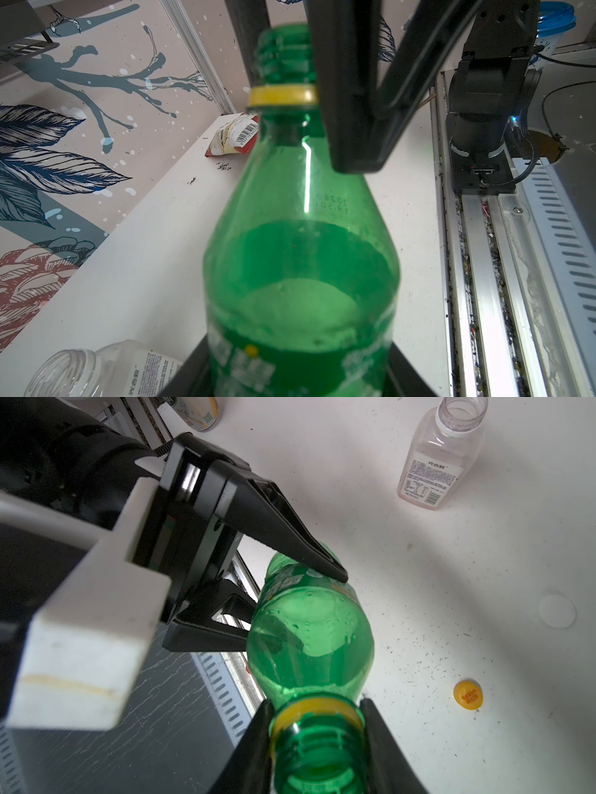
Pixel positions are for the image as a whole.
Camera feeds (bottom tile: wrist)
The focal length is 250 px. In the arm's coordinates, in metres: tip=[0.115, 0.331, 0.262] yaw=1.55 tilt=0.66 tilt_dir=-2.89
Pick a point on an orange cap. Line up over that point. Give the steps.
Orange cap: at (467, 694)
Going straight down, the gripper lands at: (318, 712)
Offset right in the picture ≈ 0.135 m
Offset up in the picture ≈ -0.053 m, after correcting for the viewing angle (in raw pixels, the point is above the landing spot)
Picture right, in the arm's axes = (cos(yaw), sin(yaw)) = (cos(1.55), sin(1.55)) = (0.021, 1.000)
Picture up, in the arm's axes = (-sin(yaw), cos(yaw)) = (-1.000, 0.021)
Move = offset right × picture right + offset up × picture up = 0.135 × (0.021, 1.000) + (-0.053) × (-1.000, 0.021) = (0.056, 0.134) m
New position = tip + move = (0.115, 0.331) + (0.056, 0.134) = (0.171, 0.465) m
Length of the move = √(0.056² + 0.134²) = 0.145 m
Already lined up (within 0.02 m)? 0.145 ≥ 0.02, so no
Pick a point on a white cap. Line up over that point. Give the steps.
White cap: at (557, 610)
Going straight down, the gripper lands at: (318, 712)
Offset right in the picture ≈ 0.250 m
Offset up in the picture ≈ 0.043 m
Picture right, in the arm's axes = (cos(yaw), sin(yaw)) = (cos(1.55), sin(1.55)) = (0.021, 1.000)
Picture up, in the arm's axes = (-sin(yaw), cos(yaw)) = (-1.000, 0.021)
Move = offset right × picture right + offset up × picture up = 0.250 × (0.021, 1.000) + 0.043 × (-1.000, 0.021) = (-0.038, 0.251) m
New position = tip + move = (0.115, 0.331) + (-0.038, 0.251) = (0.077, 0.582) m
Length of the move = √((-0.038)² + 0.251²) = 0.254 m
Already lined up (within 0.02 m)? 0.254 ≥ 0.02, so no
